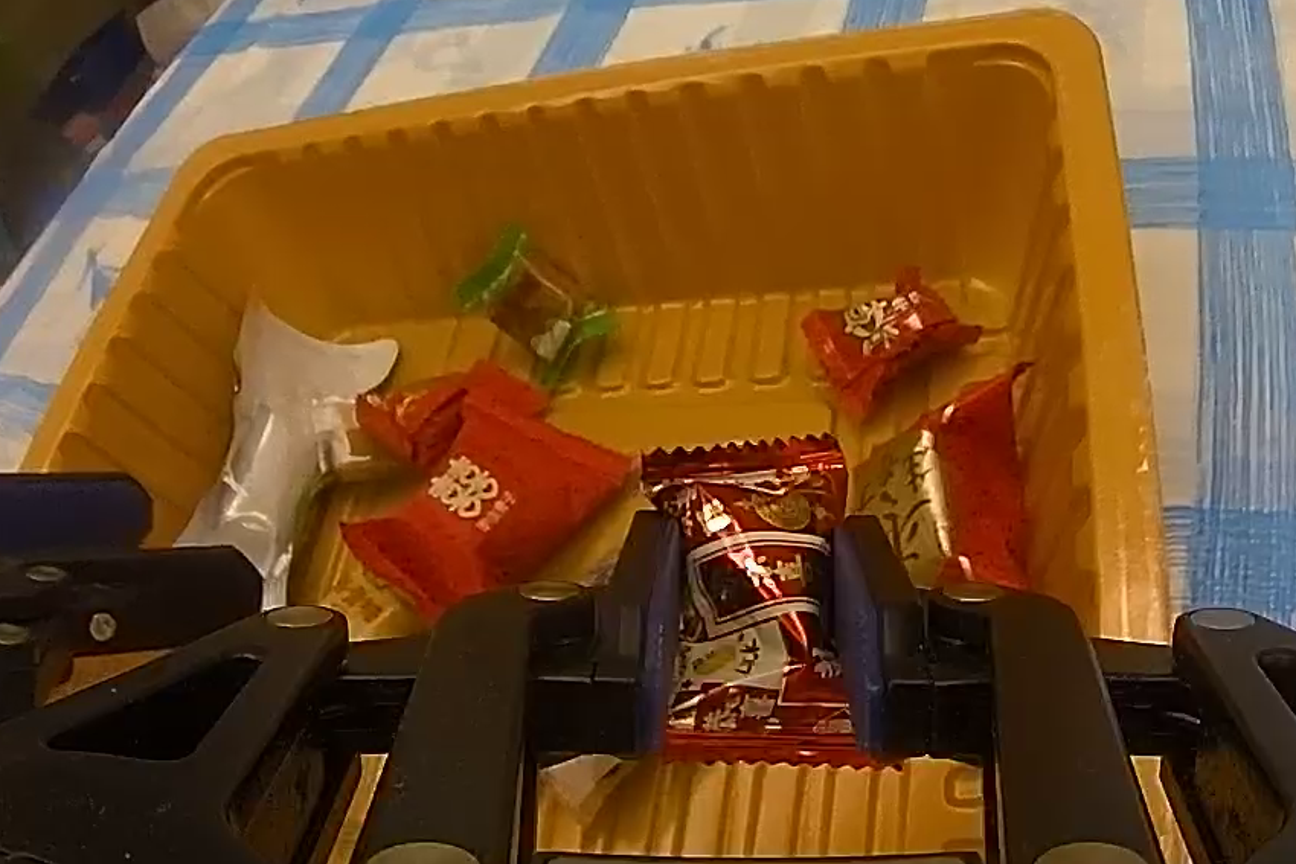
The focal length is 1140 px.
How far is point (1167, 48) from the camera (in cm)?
34.5
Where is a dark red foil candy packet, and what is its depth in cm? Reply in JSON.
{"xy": [863, 346], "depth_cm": 27.6}
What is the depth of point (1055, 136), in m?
0.242
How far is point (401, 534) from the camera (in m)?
0.255
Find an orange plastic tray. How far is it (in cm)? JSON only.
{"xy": [720, 195], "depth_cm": 30.1}
